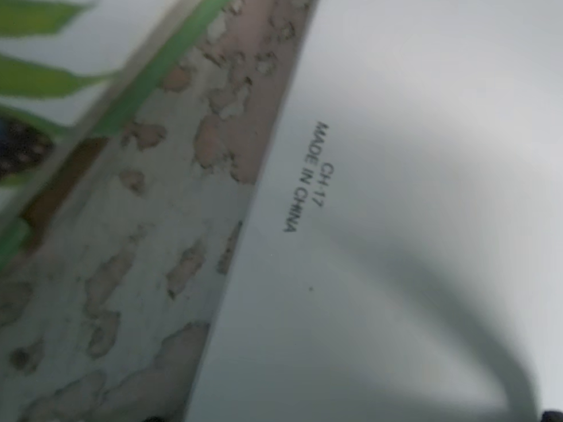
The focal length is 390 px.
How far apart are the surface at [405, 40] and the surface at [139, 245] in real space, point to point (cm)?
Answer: 7.5 cm.
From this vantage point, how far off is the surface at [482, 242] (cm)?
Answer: 8.7 cm.
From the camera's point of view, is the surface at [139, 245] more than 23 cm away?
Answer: No.
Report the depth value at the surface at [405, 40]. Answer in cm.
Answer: 8.6 cm.
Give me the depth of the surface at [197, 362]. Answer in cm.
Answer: 10.2 cm.
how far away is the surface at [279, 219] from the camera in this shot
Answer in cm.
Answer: 8.9 cm.
